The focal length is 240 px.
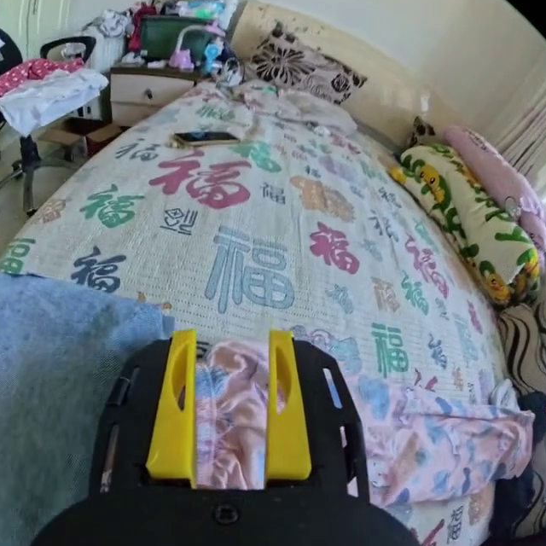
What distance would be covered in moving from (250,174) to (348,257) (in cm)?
24.2

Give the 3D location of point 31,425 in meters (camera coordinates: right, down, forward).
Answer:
(-0.126, 0.073, 0.063)

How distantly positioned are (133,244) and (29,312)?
17.6 centimetres

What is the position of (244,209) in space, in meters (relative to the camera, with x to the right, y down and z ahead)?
(-0.044, -0.104, 0.385)

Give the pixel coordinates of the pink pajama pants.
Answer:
(434, 442)

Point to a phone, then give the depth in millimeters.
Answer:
(206, 139), 491 millimeters

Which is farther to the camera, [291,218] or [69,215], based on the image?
[291,218]

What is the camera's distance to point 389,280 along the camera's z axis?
43.5cm

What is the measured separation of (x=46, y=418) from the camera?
6.9cm

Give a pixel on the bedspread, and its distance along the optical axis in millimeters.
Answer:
(246, 231), 355 millimeters

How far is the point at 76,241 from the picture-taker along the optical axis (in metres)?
0.240

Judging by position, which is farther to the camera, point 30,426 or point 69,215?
point 69,215

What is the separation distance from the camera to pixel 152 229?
292 mm

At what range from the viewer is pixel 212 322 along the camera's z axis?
0.248 meters

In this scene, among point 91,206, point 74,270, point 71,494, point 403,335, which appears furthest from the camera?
point 403,335

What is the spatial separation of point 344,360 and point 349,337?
37 mm

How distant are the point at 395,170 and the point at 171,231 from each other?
3.086 feet

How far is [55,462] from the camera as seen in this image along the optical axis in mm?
55

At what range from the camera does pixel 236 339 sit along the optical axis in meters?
0.248

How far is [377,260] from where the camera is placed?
1.496 ft
